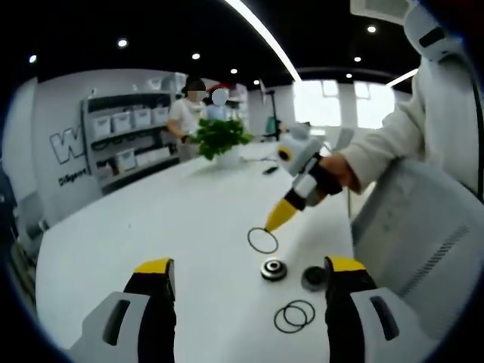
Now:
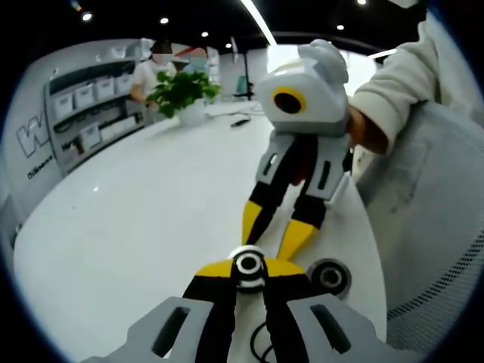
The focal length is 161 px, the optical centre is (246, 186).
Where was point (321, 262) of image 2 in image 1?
[309, 268]
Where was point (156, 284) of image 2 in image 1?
[214, 279]
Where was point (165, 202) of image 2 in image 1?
[217, 231]
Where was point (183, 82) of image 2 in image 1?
[221, 130]
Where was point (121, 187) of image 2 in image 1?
[175, 216]
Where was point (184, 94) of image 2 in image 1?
[222, 141]
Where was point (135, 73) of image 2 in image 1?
[172, 109]
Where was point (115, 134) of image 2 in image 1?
[150, 162]
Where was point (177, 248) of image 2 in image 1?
[228, 259]
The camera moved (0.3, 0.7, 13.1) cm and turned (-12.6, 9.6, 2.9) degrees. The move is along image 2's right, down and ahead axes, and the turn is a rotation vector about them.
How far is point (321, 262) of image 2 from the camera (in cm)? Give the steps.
Match in image 1: (309, 268)
Lens distortion: too large to triangulate
Estimated depth ≈ 11.7 cm
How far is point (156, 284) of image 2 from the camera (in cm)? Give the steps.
Match in image 1: (214, 279)
Lens distortion: too large to triangulate
Estimated depth ≈ 12.0 cm
